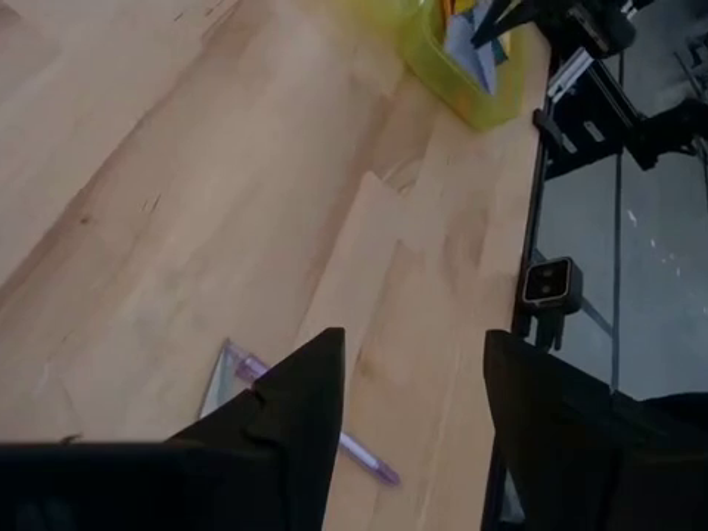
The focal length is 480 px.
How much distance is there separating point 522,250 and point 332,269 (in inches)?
9.78

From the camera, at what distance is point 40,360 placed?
21.5 centimetres

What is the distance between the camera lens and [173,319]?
0.255m

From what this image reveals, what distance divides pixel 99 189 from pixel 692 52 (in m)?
6.271

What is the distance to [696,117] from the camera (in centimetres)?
68.4

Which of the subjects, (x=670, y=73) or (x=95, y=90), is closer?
(x=95, y=90)

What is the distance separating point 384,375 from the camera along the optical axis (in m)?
0.332

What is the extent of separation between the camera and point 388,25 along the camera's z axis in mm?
440

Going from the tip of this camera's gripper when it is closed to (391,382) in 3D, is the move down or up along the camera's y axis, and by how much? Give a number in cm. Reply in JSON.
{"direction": "down", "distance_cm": 6.2}

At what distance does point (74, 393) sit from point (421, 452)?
221mm

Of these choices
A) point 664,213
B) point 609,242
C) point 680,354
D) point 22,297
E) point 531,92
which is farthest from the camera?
point 664,213

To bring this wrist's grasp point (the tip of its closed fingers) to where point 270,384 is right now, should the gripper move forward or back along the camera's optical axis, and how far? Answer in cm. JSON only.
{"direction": "back", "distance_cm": 3.3}

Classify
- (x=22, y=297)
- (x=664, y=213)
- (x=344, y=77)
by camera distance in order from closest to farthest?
(x=22, y=297), (x=344, y=77), (x=664, y=213)

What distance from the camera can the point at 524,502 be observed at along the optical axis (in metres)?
0.083

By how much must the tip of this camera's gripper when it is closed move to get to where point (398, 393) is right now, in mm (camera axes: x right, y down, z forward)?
(17, 70, 227)

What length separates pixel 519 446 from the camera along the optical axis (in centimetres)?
8.3

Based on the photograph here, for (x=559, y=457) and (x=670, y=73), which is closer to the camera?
(x=559, y=457)

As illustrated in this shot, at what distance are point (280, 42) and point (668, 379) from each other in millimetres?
3314

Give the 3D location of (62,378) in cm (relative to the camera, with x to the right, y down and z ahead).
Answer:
(-13.0, 5.1, 21.8)

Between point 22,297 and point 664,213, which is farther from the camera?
point 664,213

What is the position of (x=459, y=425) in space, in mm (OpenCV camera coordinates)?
(82, 124, 364)

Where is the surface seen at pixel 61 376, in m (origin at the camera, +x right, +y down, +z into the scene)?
(-0.131, 0.050, 0.218)

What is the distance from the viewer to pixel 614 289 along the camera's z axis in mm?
2695

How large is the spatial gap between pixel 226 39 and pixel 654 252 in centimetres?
366.1

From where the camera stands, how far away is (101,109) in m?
0.261

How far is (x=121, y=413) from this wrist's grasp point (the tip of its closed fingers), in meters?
0.180

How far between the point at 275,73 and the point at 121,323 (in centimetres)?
20.4
